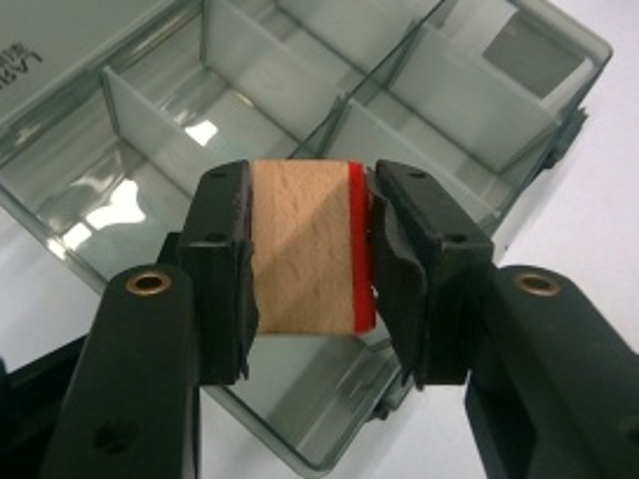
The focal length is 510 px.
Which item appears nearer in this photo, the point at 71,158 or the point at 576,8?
the point at 71,158

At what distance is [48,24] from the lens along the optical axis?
0.187 metres

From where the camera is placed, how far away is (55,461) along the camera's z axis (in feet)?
0.153

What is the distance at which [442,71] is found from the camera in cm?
20.2

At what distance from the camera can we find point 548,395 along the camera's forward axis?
0.059m

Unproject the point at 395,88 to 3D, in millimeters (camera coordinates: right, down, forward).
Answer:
(32, -66, 222)

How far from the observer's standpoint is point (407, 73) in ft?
0.699

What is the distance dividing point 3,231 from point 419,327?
156 mm

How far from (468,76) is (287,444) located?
14.7 cm

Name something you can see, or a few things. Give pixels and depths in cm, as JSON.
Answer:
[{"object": "wooden block", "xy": [304, 247], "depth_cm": 9.9}]

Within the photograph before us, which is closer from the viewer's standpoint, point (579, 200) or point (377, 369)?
point (377, 369)

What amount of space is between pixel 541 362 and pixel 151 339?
47 millimetres

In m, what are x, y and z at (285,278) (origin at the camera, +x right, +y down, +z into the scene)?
(-0.007, 0.007, 0.098)

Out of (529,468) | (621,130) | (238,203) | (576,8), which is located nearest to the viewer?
(529,468)

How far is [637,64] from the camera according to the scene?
0.272 meters

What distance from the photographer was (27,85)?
6.71 inches

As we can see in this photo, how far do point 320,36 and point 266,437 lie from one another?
170 mm

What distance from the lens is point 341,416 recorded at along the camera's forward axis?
17.7 centimetres
